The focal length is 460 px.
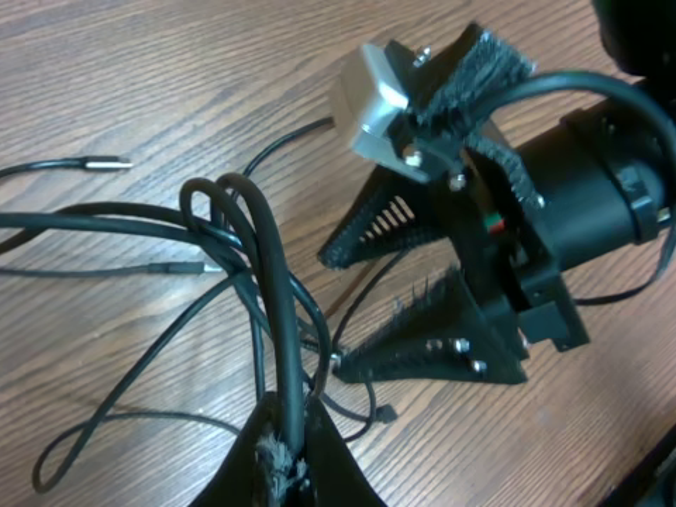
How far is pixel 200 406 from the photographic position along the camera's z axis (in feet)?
1.02

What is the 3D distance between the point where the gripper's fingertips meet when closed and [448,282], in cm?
9.7

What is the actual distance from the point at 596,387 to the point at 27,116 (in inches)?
21.39

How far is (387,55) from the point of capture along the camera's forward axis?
15.6 cm

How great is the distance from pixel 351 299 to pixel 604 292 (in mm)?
287

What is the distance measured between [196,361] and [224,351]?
0.02m

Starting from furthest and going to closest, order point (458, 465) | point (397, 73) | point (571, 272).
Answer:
point (571, 272)
point (458, 465)
point (397, 73)

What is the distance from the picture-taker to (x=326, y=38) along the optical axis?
386mm

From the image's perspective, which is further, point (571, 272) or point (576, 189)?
point (571, 272)

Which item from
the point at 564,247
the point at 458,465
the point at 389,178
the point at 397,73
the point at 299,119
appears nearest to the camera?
the point at 397,73

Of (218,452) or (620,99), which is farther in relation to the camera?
(218,452)

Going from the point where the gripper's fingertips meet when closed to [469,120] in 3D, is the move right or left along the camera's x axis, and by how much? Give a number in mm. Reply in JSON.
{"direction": "right", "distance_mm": 51}

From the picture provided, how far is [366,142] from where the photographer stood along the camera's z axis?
0.491 ft

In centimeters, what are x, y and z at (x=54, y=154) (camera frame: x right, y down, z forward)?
(-19.0, -6.7, 28.9)

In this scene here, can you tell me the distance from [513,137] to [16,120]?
42.2 cm

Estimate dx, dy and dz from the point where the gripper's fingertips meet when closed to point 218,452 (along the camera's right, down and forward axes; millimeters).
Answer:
(-74, 106, 219)

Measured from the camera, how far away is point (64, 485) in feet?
0.89

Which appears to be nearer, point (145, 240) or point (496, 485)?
point (145, 240)

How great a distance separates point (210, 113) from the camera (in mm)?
337

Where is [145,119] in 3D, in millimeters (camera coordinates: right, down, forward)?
(-138, -96, 316)

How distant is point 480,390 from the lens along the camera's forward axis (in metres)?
0.41

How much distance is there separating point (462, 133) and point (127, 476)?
291 millimetres

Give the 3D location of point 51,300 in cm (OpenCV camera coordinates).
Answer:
(-18.5, 3.0, 27.9)

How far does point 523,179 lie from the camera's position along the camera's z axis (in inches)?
6.93

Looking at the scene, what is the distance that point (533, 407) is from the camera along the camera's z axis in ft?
1.43

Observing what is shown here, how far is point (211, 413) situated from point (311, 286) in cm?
11.8

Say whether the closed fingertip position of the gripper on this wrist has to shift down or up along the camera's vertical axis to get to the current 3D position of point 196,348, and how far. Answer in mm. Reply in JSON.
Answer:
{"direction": "down", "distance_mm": 33}
